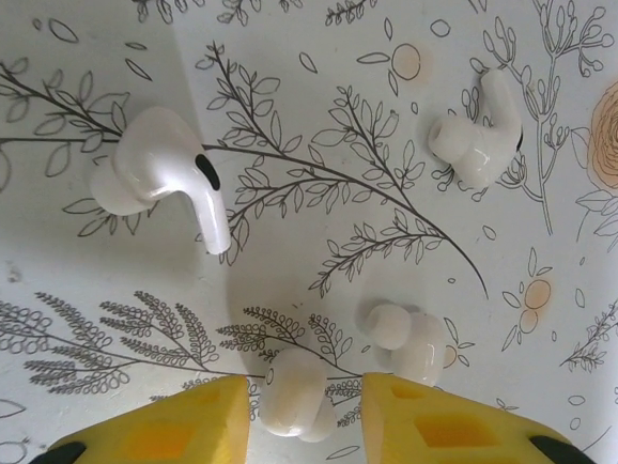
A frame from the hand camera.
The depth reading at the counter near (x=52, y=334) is 3 inches.
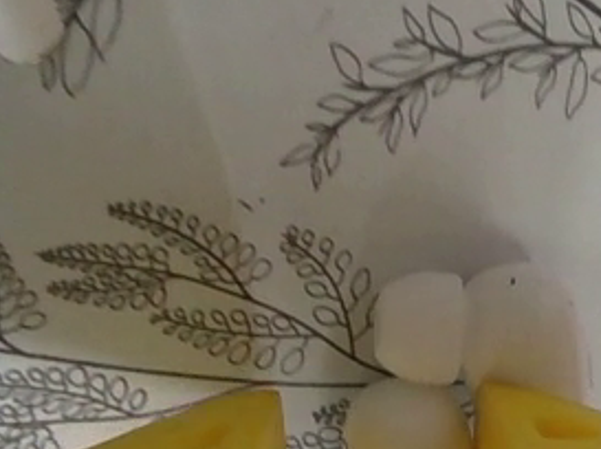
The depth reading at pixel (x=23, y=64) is 3 inches.
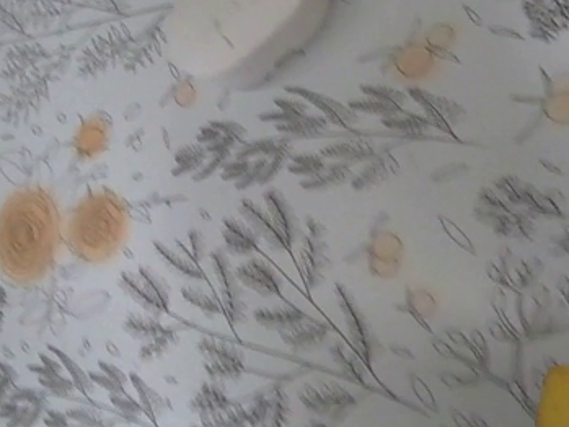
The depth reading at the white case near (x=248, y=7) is 8 inches.
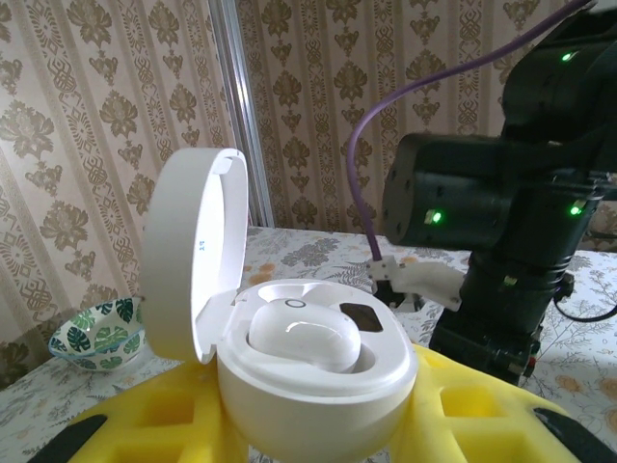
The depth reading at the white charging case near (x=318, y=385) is 3 inches.
